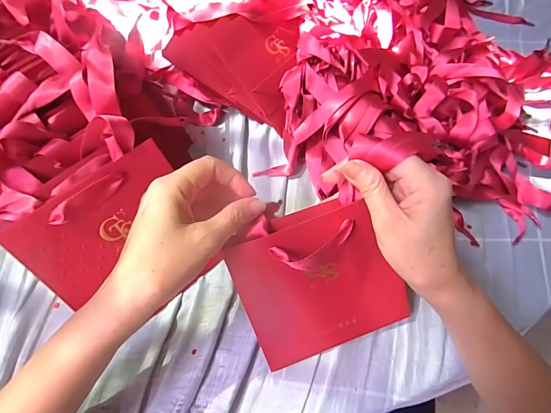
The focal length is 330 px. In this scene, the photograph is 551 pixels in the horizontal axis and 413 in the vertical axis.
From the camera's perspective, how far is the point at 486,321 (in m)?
0.236

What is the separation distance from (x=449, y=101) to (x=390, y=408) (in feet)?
1.115

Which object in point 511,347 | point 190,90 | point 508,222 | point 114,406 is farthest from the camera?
point 190,90

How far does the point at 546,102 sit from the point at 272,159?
1.275 ft

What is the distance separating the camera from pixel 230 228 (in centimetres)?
22.9

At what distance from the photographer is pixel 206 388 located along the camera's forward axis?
291 millimetres

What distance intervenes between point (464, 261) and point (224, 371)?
0.277 metres

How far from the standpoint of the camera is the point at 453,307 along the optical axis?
9.16 inches

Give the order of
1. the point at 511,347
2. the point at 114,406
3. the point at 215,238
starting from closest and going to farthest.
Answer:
the point at 215,238 < the point at 511,347 < the point at 114,406

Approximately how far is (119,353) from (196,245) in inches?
6.82

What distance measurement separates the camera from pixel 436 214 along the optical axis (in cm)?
21.5

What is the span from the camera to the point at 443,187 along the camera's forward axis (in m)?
0.213

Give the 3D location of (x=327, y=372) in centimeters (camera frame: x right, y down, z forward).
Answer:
(4.8, 15.2, 29.8)

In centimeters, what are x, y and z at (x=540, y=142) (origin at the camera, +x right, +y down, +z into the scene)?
(29.4, -7.2, 36.1)

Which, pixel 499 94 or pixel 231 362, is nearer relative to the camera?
pixel 231 362

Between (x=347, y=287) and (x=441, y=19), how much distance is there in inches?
15.34

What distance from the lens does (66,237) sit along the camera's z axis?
10.52 inches

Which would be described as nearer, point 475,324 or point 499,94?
point 475,324

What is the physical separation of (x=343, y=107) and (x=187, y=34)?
0.208 m

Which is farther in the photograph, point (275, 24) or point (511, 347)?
point (275, 24)

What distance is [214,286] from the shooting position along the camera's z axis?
1.095ft

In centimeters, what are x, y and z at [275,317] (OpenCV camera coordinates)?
(0.0, 9.5, 27.8)

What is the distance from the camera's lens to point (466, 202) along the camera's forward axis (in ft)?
1.222
